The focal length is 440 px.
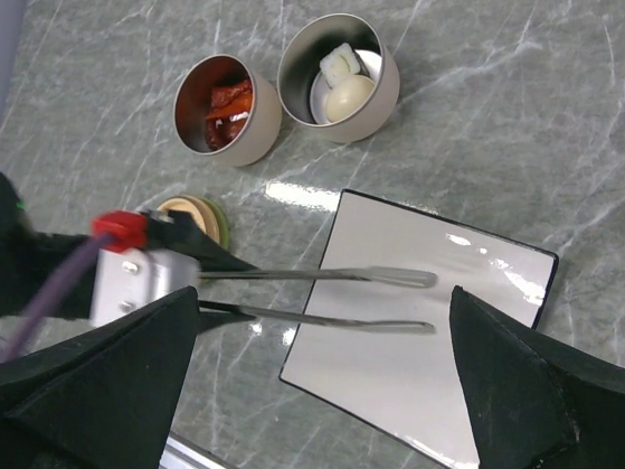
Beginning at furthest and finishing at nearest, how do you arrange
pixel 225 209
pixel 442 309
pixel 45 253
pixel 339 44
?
pixel 225 209 > pixel 339 44 > pixel 442 309 > pixel 45 253

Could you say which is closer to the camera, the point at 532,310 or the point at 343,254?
the point at 532,310

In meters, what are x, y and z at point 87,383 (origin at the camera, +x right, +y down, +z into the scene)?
(-0.044, 0.029, 0.088)

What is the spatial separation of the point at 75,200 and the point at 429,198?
1.809ft

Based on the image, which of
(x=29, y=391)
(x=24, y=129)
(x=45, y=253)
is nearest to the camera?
(x=29, y=391)

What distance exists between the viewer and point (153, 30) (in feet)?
2.145

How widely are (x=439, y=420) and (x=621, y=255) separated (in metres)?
0.214

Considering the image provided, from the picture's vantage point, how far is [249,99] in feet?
1.720

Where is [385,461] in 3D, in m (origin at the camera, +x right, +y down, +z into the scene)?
(0.073, 0.228, 0.431)

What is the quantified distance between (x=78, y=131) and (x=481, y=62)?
1.985 feet

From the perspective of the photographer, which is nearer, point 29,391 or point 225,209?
point 29,391

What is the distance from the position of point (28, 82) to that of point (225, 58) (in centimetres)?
49.3

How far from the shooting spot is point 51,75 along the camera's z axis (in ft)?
2.494

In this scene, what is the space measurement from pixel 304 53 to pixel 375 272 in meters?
0.244

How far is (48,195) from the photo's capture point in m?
0.732

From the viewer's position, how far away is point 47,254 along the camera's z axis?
284 mm

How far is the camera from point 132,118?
65.6 cm

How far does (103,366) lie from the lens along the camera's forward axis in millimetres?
93

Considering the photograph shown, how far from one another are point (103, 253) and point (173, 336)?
125mm

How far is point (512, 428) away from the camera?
92mm

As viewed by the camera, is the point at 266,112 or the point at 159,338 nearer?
the point at 159,338

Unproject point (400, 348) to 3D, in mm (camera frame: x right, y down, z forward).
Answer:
(86, 111, 423)

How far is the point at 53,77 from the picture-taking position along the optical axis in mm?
758
